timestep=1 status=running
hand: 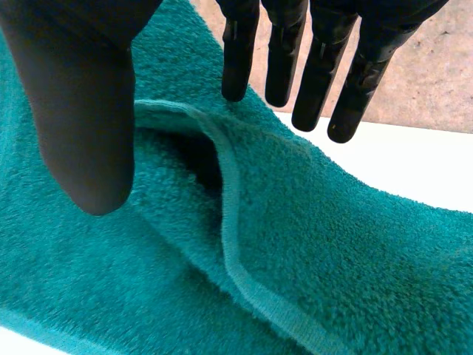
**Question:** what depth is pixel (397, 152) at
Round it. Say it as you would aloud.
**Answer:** forty centimetres

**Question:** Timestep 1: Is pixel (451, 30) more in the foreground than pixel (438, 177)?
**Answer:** no

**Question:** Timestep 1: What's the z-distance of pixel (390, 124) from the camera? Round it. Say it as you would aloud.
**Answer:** sixty centimetres

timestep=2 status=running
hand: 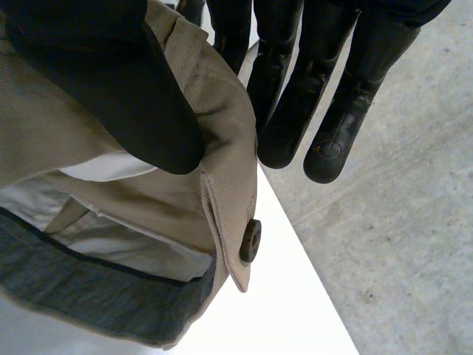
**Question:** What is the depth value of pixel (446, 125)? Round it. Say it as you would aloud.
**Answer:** fifty-eight centimetres

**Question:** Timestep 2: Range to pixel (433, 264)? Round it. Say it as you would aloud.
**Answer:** fifty-three centimetres

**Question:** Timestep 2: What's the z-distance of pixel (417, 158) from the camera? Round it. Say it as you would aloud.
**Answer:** fifty-nine centimetres

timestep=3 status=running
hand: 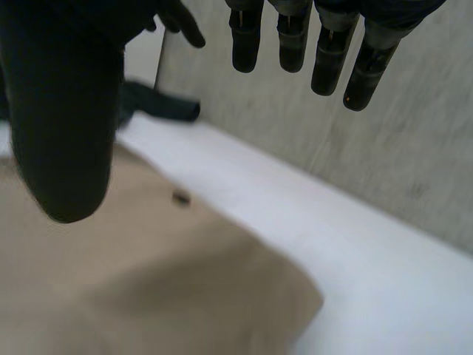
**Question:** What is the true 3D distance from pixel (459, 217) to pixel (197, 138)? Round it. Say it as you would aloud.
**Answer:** fifty-four centimetres

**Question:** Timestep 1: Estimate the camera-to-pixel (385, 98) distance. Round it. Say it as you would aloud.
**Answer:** fifty-nine centimetres

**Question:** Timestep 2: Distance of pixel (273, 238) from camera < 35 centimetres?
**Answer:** no

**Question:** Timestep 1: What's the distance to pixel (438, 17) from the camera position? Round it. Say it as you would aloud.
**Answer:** fifty centimetres

